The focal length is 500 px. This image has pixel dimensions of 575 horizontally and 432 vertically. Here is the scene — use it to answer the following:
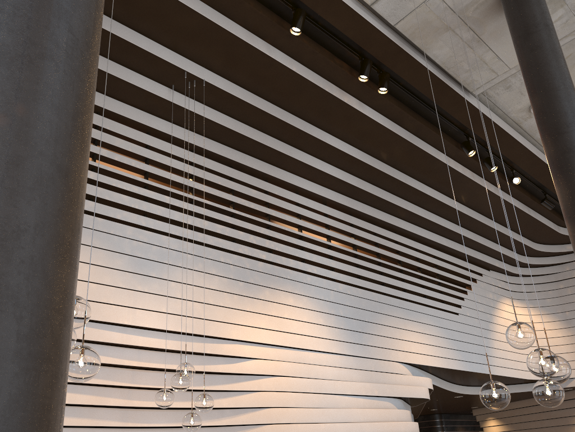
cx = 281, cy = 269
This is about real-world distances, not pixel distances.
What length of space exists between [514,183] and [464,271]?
2.21 metres

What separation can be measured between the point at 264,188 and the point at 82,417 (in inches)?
145

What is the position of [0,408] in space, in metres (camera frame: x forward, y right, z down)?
(0.71, -0.40, 0.20)

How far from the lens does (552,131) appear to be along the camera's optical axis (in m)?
4.42

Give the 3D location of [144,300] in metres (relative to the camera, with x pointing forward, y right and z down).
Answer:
(4.94, -1.37, 0.30)

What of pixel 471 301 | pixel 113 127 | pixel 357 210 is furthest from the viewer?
pixel 471 301

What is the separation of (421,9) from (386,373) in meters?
4.70

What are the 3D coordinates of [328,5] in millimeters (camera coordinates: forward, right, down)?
(5129, 487, -2733)

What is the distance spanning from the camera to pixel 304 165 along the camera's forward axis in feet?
22.7

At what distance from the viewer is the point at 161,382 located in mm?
5048

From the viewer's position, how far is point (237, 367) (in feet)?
18.2

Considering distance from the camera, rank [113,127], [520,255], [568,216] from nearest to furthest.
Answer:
[568,216] → [113,127] → [520,255]

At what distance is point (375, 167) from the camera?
7418mm

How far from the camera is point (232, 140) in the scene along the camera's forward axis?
6300 millimetres

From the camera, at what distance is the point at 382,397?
6.92 m

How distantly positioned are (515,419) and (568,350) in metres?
3.52

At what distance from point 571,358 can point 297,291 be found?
24.9ft

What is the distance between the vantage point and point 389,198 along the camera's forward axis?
26.4 feet

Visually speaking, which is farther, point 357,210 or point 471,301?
point 471,301

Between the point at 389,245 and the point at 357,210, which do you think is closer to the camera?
the point at 357,210

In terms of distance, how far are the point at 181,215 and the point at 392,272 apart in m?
3.98

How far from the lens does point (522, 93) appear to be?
6.88m
